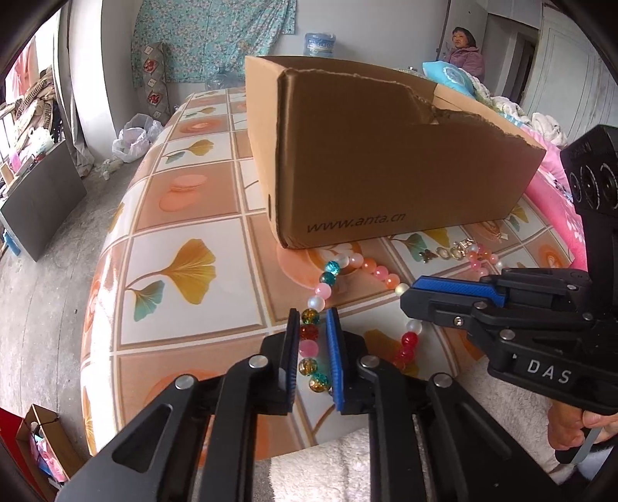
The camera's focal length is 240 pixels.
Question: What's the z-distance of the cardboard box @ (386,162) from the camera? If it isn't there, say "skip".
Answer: 5.1 in or so.

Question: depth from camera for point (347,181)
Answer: I'd say 5.3 in.

